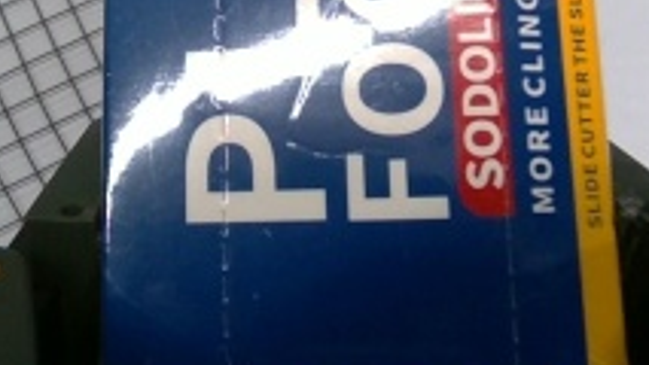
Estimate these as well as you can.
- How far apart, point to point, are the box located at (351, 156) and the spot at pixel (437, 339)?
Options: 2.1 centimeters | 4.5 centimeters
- 2.1 centimeters
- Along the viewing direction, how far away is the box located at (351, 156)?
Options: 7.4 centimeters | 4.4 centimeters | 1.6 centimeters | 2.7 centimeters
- 7.4 centimeters
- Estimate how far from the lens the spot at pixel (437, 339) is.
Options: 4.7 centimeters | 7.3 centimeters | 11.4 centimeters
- 7.3 centimeters
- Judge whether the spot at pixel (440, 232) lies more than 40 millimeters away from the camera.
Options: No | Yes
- Yes
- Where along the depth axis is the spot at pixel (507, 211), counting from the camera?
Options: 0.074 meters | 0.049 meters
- 0.074 meters
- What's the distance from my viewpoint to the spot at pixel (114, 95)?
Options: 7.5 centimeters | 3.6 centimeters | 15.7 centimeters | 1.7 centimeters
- 7.5 centimeters
